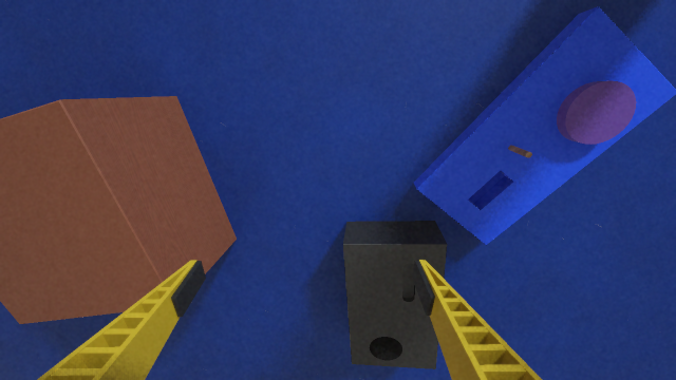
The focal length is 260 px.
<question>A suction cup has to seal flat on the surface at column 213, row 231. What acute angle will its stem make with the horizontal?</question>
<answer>0°</answer>
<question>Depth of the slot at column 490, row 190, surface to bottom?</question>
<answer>1.5 centimetres</answer>
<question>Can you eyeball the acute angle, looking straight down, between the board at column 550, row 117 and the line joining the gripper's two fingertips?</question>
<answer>53°</answer>
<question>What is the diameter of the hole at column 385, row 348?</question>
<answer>3.2 centimetres</answer>
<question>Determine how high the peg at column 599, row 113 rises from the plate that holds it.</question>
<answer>0.9 centimetres</answer>
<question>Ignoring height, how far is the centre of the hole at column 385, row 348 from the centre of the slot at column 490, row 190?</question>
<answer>17.7 centimetres</answer>
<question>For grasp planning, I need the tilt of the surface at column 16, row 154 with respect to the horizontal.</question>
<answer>0°</answer>
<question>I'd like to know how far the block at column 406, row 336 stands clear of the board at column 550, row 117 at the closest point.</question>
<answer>1.5 centimetres</answer>
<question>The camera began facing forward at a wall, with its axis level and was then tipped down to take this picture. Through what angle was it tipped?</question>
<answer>68°</answer>
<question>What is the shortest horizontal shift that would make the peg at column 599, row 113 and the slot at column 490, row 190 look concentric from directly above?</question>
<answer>8.2 centimetres</answer>
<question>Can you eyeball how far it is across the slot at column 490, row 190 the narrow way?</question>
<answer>1.5 centimetres</answer>
